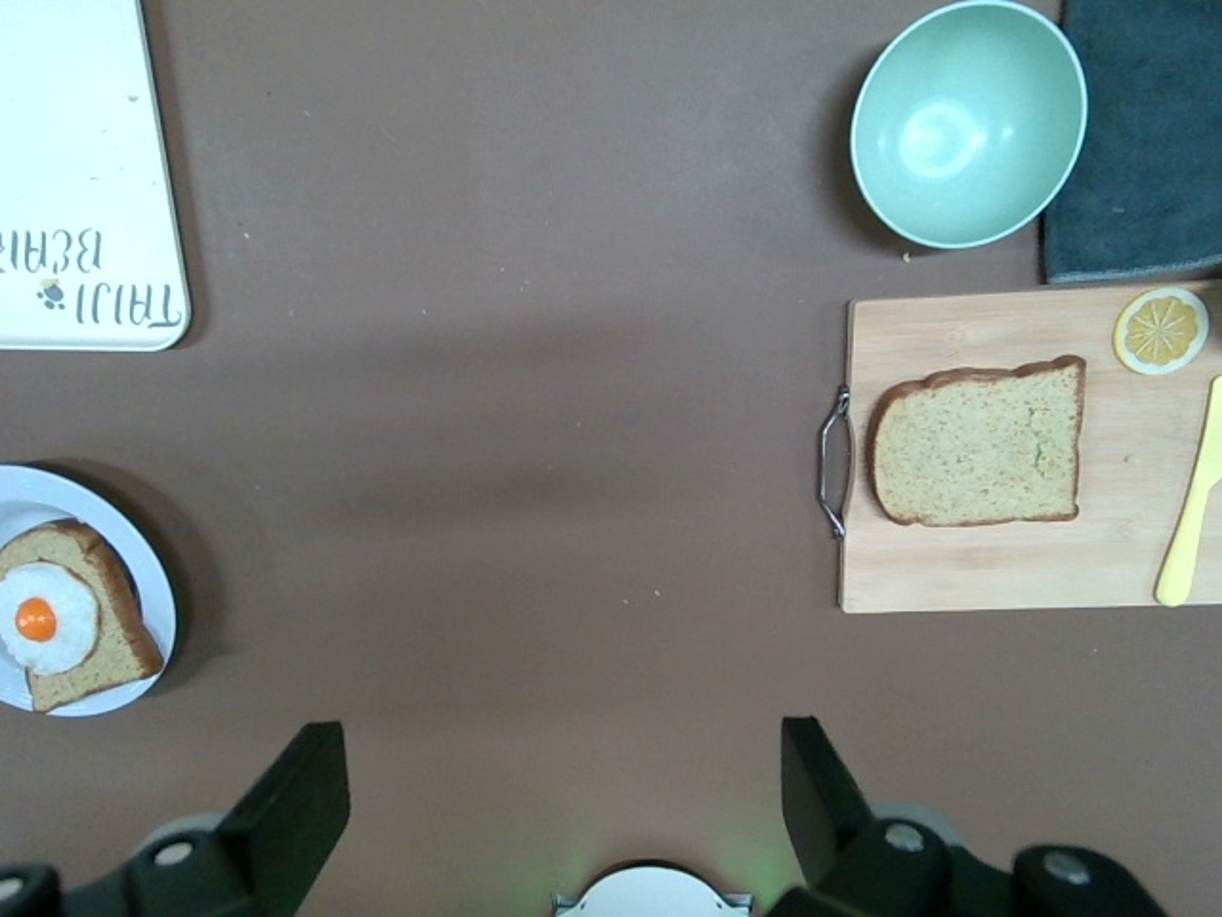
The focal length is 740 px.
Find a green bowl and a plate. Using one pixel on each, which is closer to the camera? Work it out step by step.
Green bowl: at (969, 125), depth ≈ 46.3 cm
Plate: at (149, 608), depth ≈ 57.9 cm
Compare the depths: 46.3 < 57.9
Closer: green bowl
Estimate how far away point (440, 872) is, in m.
0.678
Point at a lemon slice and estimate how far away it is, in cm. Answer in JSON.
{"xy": [1161, 329], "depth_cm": 48.9}
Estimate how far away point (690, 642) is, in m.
0.593
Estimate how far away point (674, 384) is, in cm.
53.4
